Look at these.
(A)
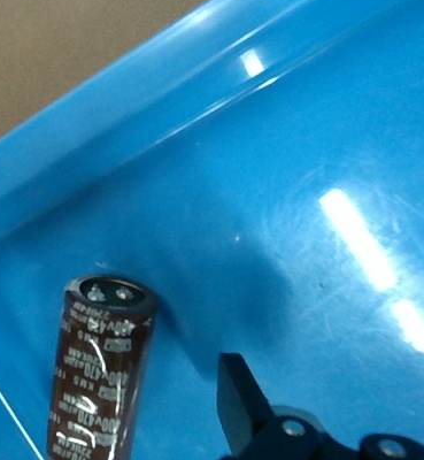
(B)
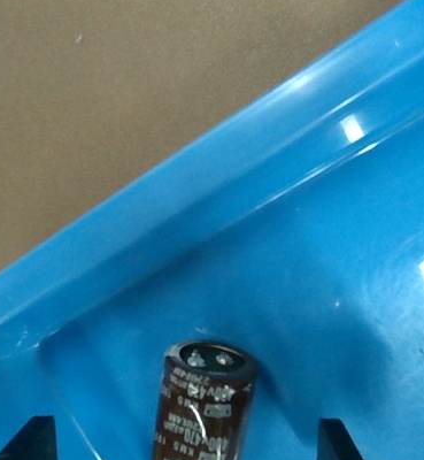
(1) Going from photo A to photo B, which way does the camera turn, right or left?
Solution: left
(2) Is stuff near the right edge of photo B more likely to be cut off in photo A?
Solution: no
